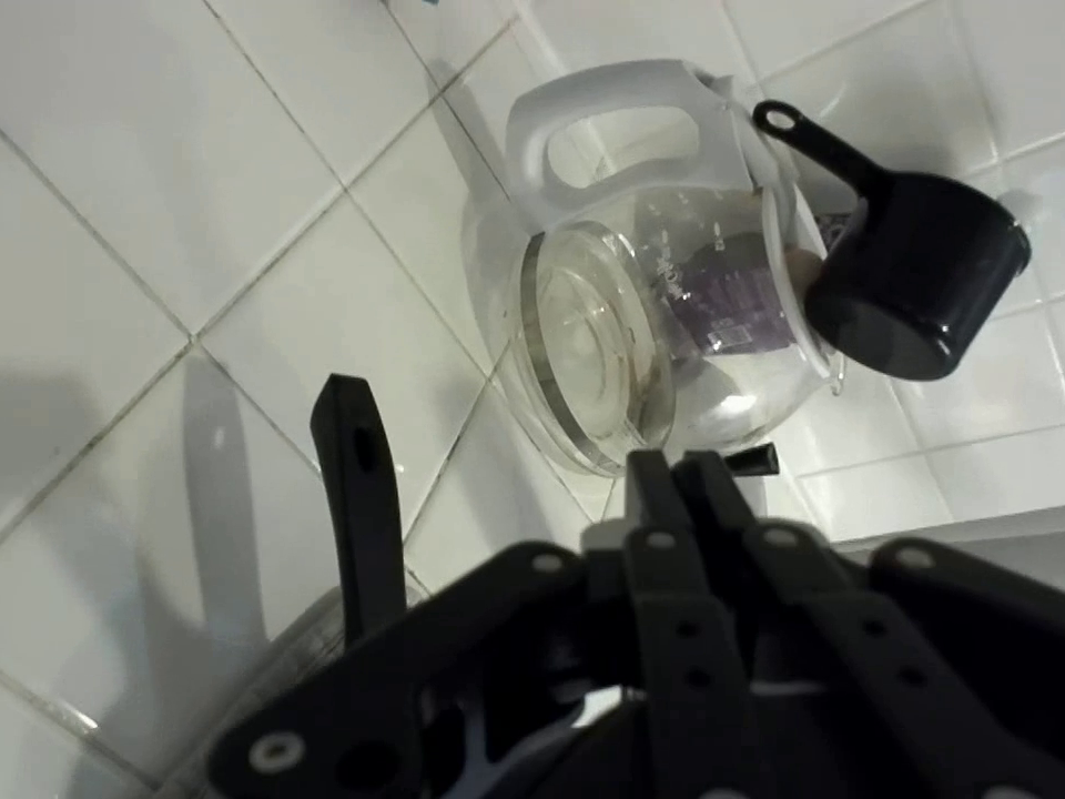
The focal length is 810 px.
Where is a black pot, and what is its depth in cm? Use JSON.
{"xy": [930, 253], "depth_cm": 34.2}
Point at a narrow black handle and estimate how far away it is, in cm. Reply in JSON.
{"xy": [347, 431], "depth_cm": 24.8}
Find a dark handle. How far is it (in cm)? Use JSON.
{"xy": [781, 120], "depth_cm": 36.9}
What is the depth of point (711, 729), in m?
0.079
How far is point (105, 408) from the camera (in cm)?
24.8
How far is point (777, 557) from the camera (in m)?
0.123
